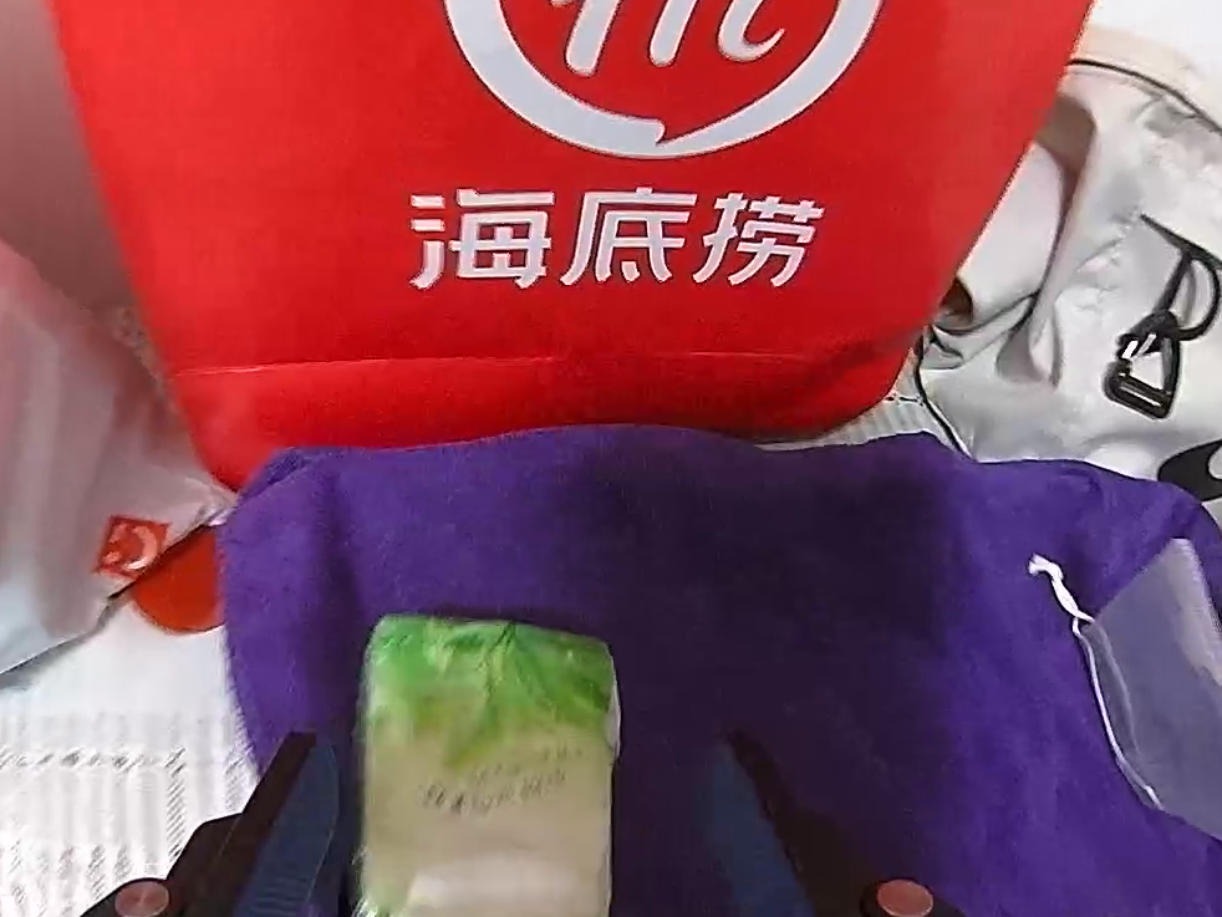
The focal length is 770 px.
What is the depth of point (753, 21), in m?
0.115
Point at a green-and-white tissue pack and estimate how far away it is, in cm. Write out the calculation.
Location: (489, 726)
Endpoints: (363, 789), (609, 796)
Apparent span = √((609 - 363)² + (796 - 789)²) = 246 px
Physical span ≈ 5.4 cm
Distance from the camera = focal length · physical span / apparent span = 770 · 5.4 / 246 = 16.9 cm
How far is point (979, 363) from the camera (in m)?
0.245
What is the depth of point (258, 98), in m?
0.117
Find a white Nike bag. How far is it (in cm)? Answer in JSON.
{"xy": [1154, 271], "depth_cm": 18.2}
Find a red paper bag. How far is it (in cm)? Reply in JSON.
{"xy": [551, 57], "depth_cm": 11.9}
